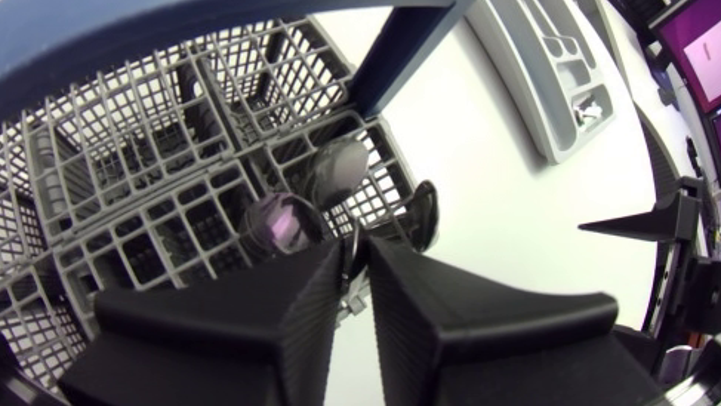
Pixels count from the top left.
### Answer this for the image: the spot at pixel (548,172) closer to the camera than the spot at pixel (236,178)? (yes/no)
no

### Does the spot at pixel (139,18) lie farther from the camera than the spot at pixel (464,30)? (yes/no)
no

### Let me know whether the spot at pixel (450,260) is farther from the camera than 60 centimeters. (yes/no)
no

### Can you measure the spot at pixel (496,120) to the spot at pixel (464,30)?
12.9 centimeters

### Need depth of the spot at pixel (461,60) from the camera.
35.9 centimeters

### What's the range from the camera to the spot at pixel (496,120)?
35.9 centimeters

### How far are the spot at pixel (139,18) and the spot at pixel (450,260) from each other?
29.9 centimeters

